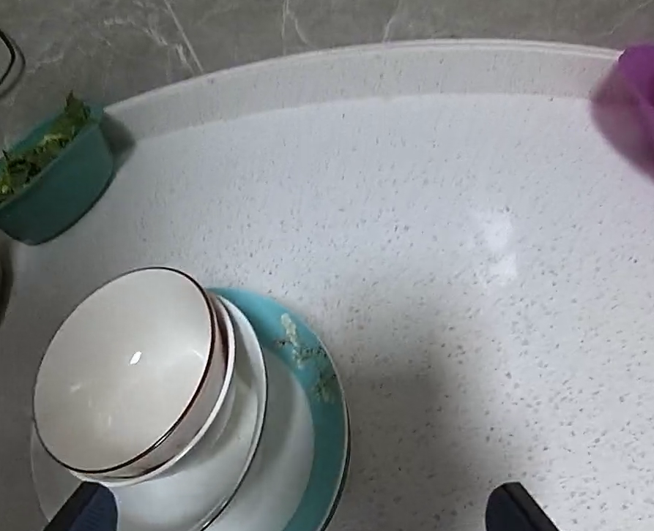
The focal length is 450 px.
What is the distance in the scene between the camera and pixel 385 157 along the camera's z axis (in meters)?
0.39

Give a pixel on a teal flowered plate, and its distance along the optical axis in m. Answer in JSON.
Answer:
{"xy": [313, 473], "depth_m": 0.210}

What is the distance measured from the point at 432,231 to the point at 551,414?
15.4 centimetres

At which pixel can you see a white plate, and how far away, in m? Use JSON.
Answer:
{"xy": [181, 510], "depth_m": 0.163}

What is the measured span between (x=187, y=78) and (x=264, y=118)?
0.329ft

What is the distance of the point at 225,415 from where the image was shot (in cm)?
17.3

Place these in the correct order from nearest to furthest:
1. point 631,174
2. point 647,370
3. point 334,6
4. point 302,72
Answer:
point 647,370 → point 631,174 → point 334,6 → point 302,72

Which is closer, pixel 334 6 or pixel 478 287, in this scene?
pixel 478 287

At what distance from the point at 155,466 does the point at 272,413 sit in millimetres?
97

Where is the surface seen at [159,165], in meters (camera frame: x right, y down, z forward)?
(-0.182, -0.117, 0.470)

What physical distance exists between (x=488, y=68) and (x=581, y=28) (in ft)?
0.36

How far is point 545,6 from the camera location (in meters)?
0.34

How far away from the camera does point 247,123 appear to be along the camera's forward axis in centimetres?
47.5

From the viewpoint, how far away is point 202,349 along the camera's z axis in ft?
0.69

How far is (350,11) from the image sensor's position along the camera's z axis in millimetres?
385

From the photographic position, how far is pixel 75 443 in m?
0.18

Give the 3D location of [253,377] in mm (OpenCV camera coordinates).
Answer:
(-31, 48, 187)

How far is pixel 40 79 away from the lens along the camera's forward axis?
0.45m

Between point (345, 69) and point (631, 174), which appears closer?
point (631, 174)
